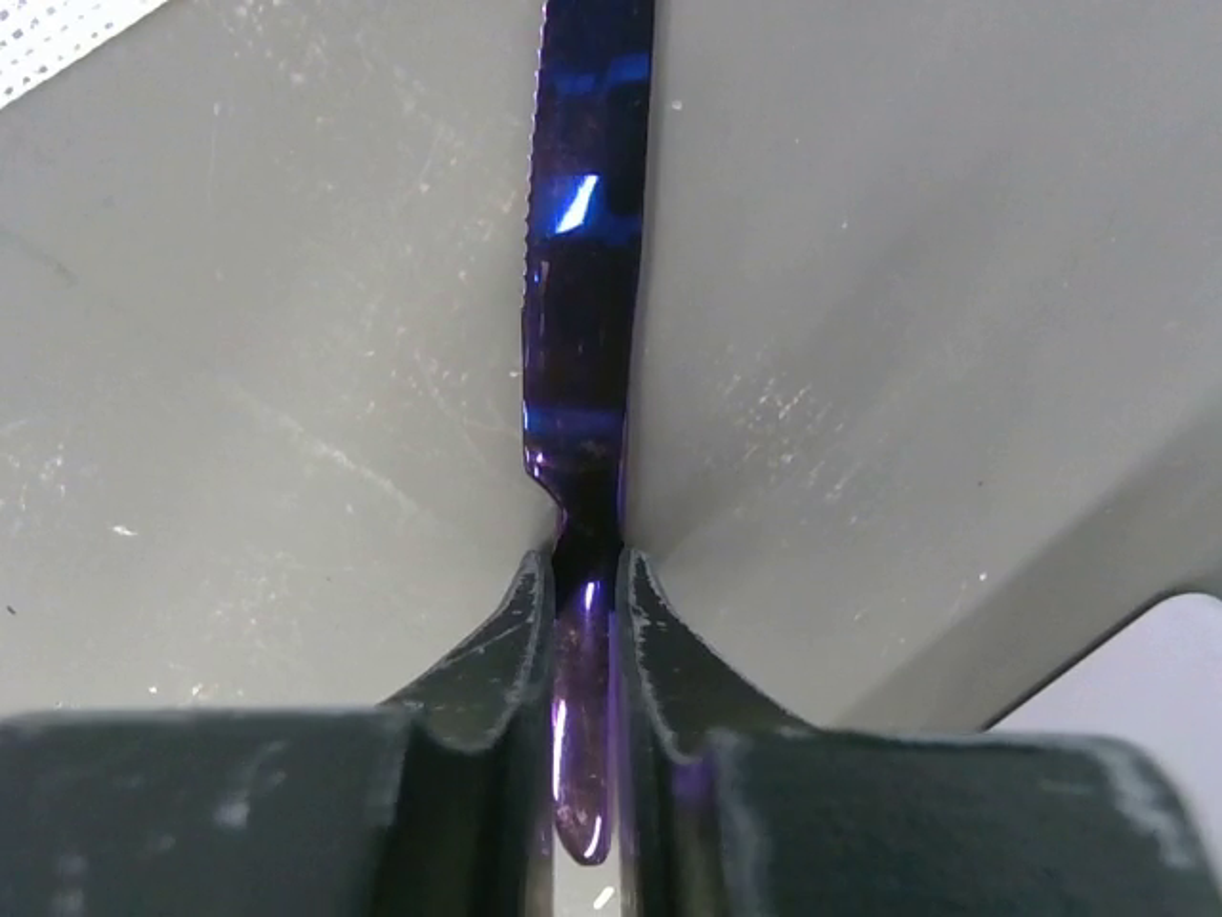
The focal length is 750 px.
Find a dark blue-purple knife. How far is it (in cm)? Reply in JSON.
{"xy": [596, 56], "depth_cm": 10.7}
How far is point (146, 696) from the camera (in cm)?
16.0
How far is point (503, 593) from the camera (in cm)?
14.9
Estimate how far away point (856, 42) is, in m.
0.108
